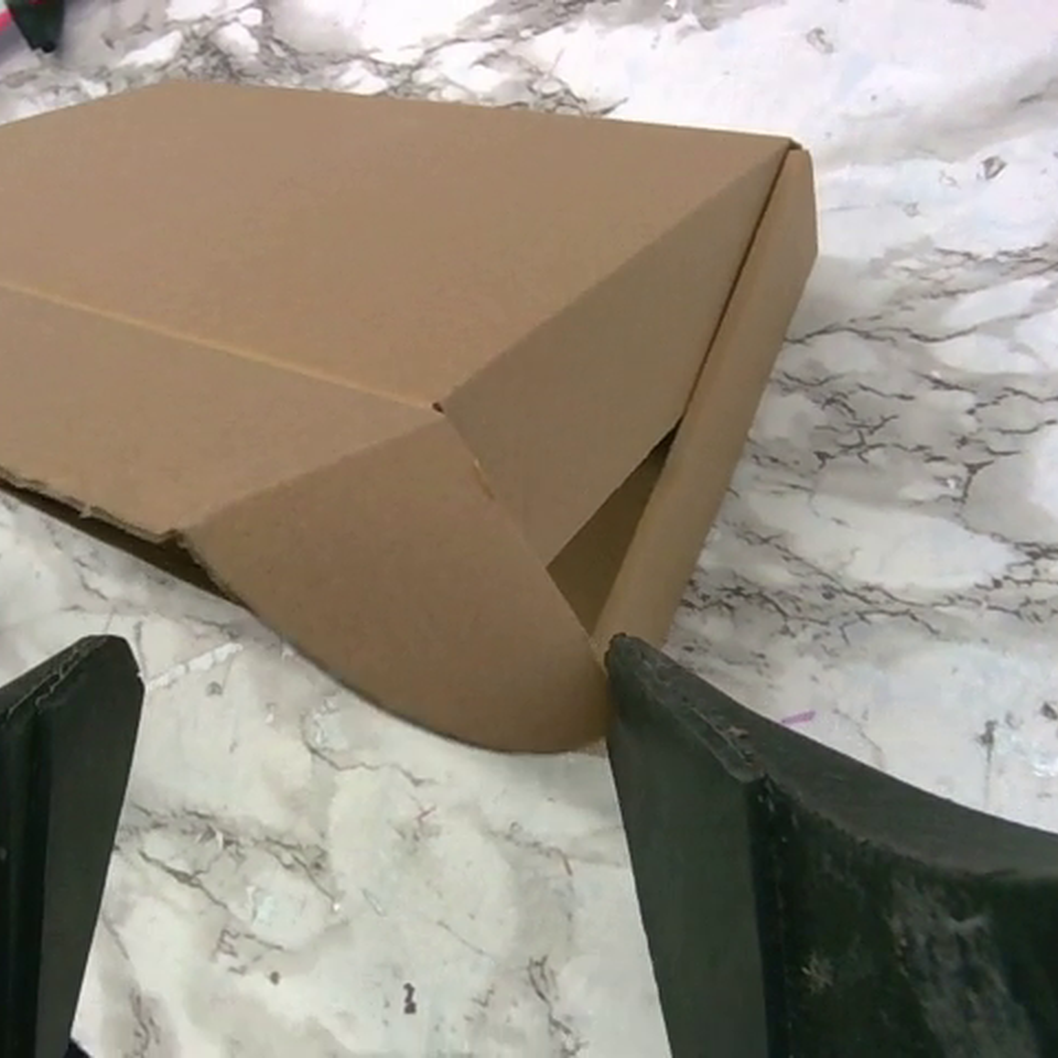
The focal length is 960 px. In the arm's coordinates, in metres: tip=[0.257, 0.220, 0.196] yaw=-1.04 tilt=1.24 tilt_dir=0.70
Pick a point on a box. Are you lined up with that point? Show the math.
Box: pixel (351, 336)
Going straight down, the gripper lands at: (366, 656)
Gap right in the picture ≈ -0.002 m
Gap up in the picture ≈ 0.056 m
Picture right, in the arm's axes = (cos(yaw), sin(yaw)) = (cos(-1.04), sin(-1.04)) = (0.506, -0.862)
Picture up, in the arm's axes = (-sin(yaw), cos(yaw)) = (0.862, 0.506)
Move = gap right × picture right + gap up × picture up = -0.002 × (0.506, -0.862) + 0.056 × (0.862, 0.506) = (0.047, 0.030) m
Goal = tip + move = (0.257, 0.220) + (0.047, 0.030) = (0.304, 0.250) m
Length of the move = √(0.047² + 0.030²) = 0.056 m
Lined up (within 0.02 m)? 0.056 ≥ 0.02, so no
